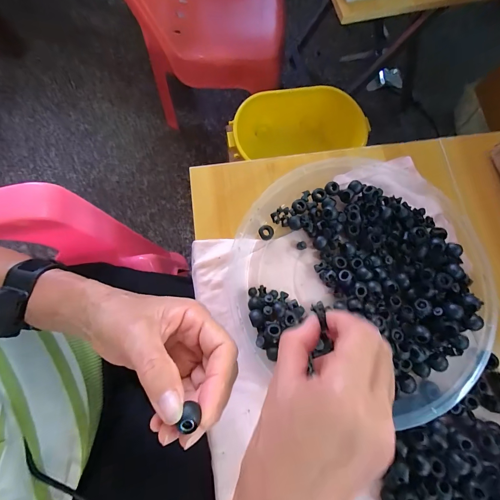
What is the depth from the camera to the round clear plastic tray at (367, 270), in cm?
28.1
